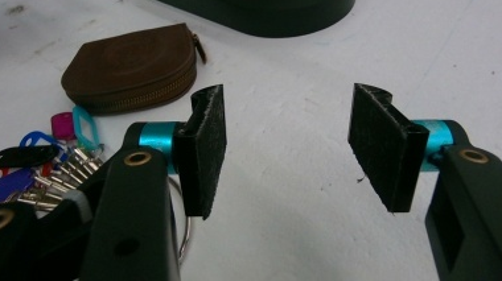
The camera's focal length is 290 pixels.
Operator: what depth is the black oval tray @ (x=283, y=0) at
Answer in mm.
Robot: around 321 mm
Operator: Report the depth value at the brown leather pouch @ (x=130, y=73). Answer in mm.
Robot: around 225 mm
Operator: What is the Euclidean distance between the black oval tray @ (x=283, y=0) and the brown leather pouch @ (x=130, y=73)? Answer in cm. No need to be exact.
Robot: around 19 cm
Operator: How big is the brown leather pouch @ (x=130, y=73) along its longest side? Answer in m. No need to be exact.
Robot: around 0.12 m
